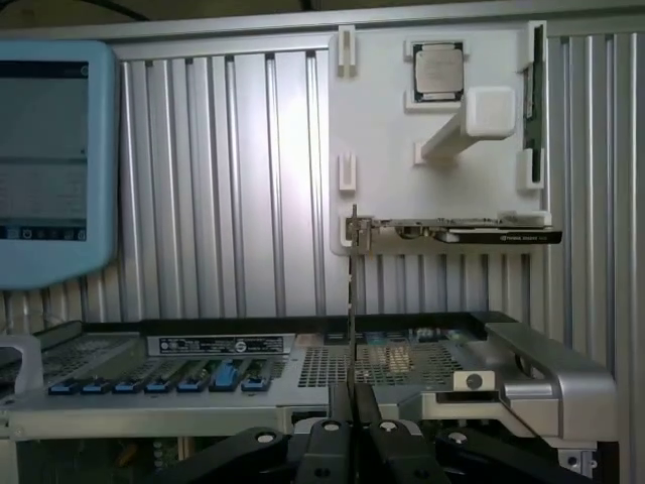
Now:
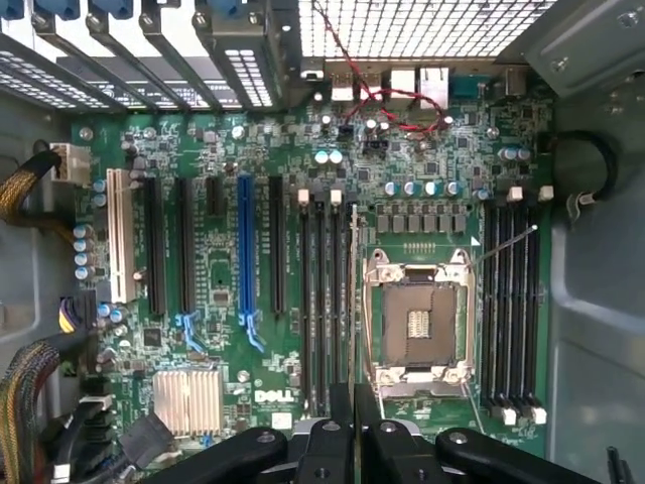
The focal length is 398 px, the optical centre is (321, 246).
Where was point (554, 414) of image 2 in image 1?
out of view
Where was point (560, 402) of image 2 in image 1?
out of view
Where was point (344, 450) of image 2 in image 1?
on the gripper
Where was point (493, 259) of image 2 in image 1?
hidden
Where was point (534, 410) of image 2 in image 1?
out of view
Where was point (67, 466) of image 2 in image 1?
out of view
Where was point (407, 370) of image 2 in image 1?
out of view
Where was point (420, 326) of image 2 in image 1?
out of view
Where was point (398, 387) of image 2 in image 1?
out of view
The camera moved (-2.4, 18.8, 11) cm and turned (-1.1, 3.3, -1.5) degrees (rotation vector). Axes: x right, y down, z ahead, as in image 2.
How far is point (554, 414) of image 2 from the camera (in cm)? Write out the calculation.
Same point in image 1: out of view, so can't triangulate
Depth ≈ 27.3 cm
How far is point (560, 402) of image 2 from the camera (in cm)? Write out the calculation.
Same point in image 1: out of view, so can't triangulate
Depth ≈ 26.6 cm
